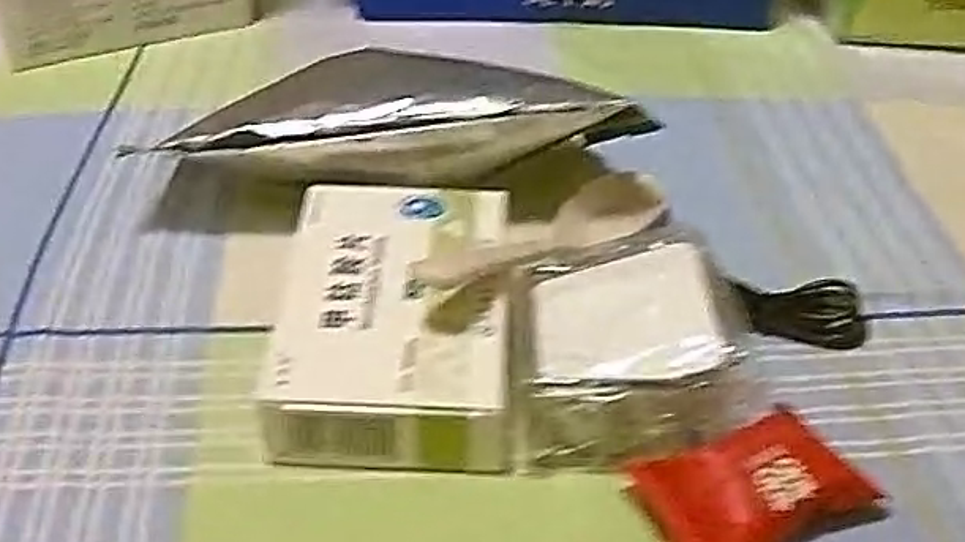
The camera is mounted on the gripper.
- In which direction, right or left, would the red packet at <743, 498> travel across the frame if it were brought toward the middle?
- left
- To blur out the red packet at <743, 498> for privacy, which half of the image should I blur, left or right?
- right
